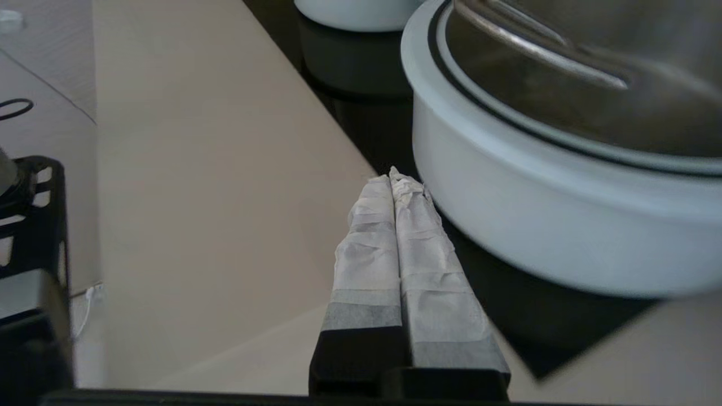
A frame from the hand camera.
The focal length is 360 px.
Does the lid near (592, 96) appear deeper in the image than the pot wall near (541, 225)? Answer: Yes
How far is point (514, 93) from where the picture was taken? Answer: 39.9 cm
What's the camera depth reading for point (313, 204)? Answer: 34.0 cm
Check whether point (178, 252) lies at a greater depth than point (585, 118). Answer: No
What is the distance between the camera and point (331, 135)? Answer: 41.4 cm
